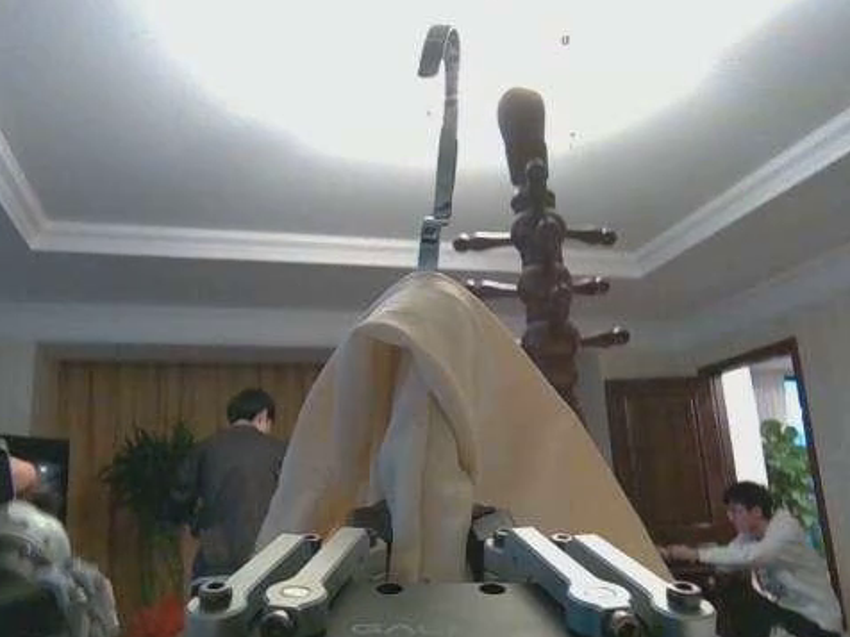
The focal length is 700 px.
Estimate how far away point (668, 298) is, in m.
4.709
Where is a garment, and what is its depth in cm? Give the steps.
Pixel: (788, 570)
Endpoints: (767, 594), (803, 531)
Size in pixels = √((803 - 767)² + (594 - 531)²) = 73 px
Physical size ≈ 37.0 cm
Depth = focal length × physical size / size in pixels = 700 × 37.0 / 73 = 354.8 cm
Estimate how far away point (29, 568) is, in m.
0.416
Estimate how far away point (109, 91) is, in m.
2.453
